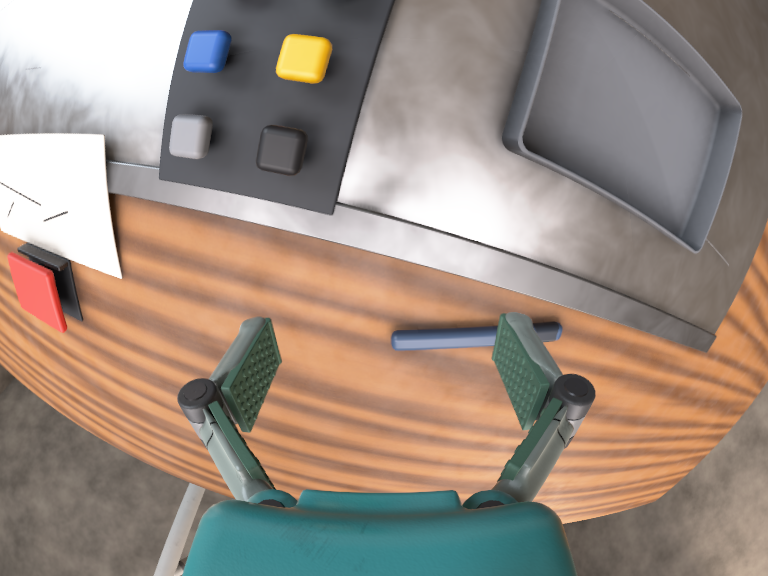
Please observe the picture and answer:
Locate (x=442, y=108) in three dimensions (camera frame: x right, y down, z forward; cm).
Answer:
(3.9, -11.9, 18.6)

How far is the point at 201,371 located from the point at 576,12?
48.4 centimetres

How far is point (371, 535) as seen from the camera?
4.2 cm

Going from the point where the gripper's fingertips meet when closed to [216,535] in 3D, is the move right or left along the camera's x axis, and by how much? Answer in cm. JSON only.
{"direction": "left", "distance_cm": 3.0}

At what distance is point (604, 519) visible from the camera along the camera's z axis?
126.0 centimetres

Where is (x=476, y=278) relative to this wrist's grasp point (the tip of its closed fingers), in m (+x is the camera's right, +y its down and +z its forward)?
(0.070, -0.029, 0.102)

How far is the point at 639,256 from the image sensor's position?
0.23 meters

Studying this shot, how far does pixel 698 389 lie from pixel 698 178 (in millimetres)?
399

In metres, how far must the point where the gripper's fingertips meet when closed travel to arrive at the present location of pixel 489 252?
0.13

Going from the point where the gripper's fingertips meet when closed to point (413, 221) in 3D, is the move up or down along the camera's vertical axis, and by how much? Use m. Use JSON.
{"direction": "up", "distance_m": 0.069}

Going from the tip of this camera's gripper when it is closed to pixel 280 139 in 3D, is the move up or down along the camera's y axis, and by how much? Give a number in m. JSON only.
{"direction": "up", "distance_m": 0.110}

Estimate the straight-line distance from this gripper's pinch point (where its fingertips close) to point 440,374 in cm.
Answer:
18.3

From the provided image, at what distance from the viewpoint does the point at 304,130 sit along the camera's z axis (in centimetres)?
18.7

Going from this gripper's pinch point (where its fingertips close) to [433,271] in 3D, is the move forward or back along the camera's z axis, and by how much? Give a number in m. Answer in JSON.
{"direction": "forward", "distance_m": 0.113}

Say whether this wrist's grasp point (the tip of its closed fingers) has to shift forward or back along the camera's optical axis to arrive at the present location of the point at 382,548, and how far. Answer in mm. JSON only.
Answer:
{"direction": "back", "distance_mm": 95}

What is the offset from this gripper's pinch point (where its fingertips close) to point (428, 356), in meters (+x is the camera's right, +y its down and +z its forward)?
(0.040, 0.041, 0.153)

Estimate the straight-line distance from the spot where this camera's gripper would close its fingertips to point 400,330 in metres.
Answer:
0.14

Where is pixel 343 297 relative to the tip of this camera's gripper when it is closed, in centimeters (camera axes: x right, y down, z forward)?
(-3.4, -1.4, 12.5)

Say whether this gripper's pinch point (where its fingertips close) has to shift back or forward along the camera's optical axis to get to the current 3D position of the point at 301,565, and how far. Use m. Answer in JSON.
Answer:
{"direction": "back", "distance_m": 0.099}
